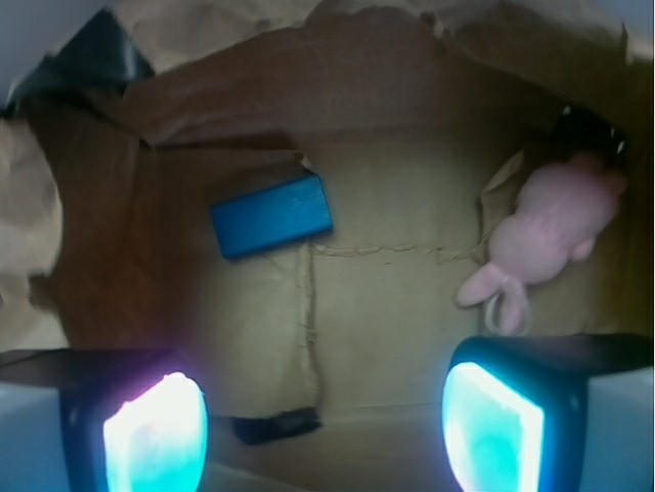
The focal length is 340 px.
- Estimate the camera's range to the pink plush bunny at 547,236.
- 16.7 cm.
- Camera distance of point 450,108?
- 19.9 cm.
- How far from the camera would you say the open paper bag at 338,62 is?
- 16.5 cm.
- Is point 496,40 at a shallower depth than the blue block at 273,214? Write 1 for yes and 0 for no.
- 1
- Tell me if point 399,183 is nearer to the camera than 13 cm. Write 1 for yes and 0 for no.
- 0
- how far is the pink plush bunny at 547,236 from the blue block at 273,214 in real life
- 14.9 cm.
